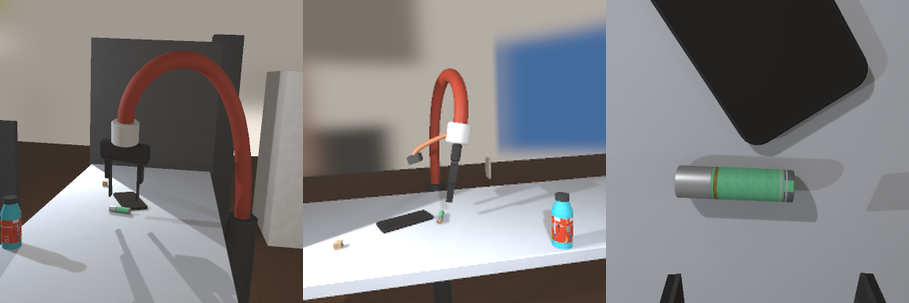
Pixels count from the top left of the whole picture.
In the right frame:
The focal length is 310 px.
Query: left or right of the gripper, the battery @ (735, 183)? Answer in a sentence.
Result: Aligning the TCP with the battery @ (735, 183) requires a shift to the left.
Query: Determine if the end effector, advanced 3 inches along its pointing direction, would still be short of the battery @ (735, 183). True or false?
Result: False
